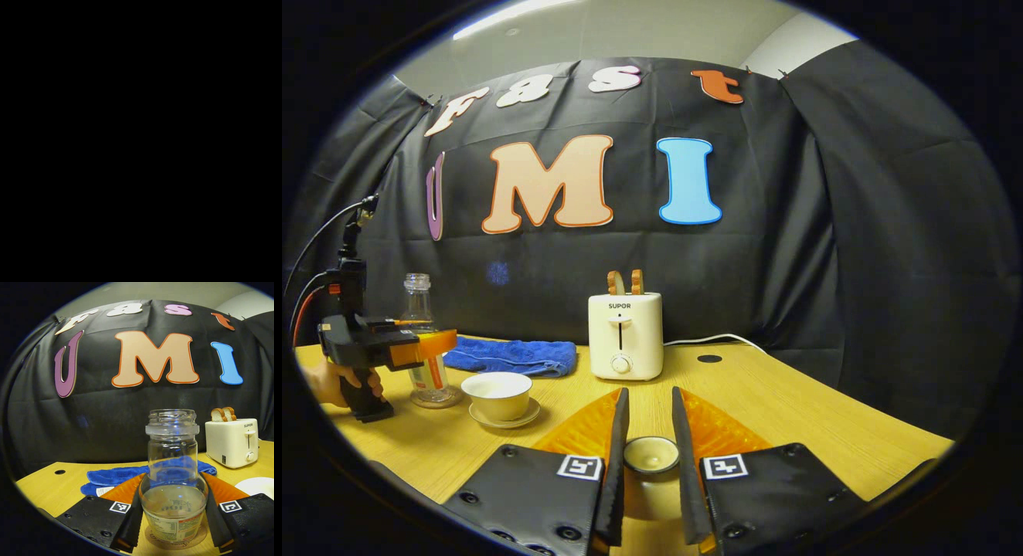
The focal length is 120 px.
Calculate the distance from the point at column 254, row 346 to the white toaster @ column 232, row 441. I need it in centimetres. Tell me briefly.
The distance is about 84.7 centimetres.
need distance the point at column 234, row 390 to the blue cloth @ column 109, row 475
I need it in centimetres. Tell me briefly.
Roughly 62.7 centimetres in a straight line.
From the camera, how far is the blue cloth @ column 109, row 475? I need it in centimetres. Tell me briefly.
31.0 centimetres.
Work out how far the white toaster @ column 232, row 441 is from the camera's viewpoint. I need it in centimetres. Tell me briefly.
Roughly 25.1 centimetres from the viewpoint.
